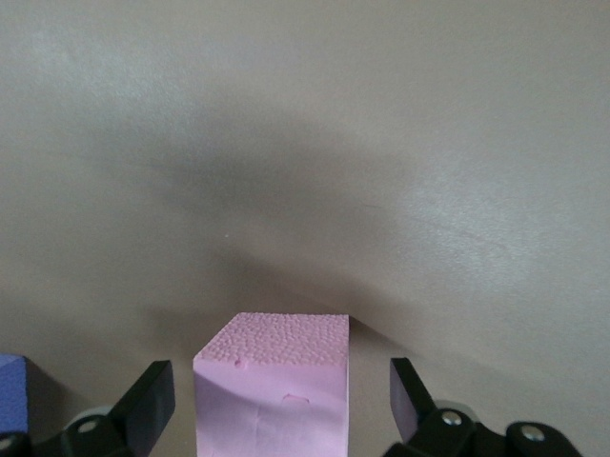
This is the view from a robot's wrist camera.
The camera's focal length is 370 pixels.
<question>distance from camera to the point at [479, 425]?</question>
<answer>4.2 in.</answer>
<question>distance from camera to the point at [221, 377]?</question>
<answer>5.5 in.</answer>
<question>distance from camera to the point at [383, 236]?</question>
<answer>7.3 in.</answer>
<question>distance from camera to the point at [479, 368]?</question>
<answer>7.4 in.</answer>
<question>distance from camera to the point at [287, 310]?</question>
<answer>7.8 in.</answer>
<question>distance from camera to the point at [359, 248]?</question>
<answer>7.4 in.</answer>
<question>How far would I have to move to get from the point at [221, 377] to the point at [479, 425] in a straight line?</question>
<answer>3.5 in.</answer>
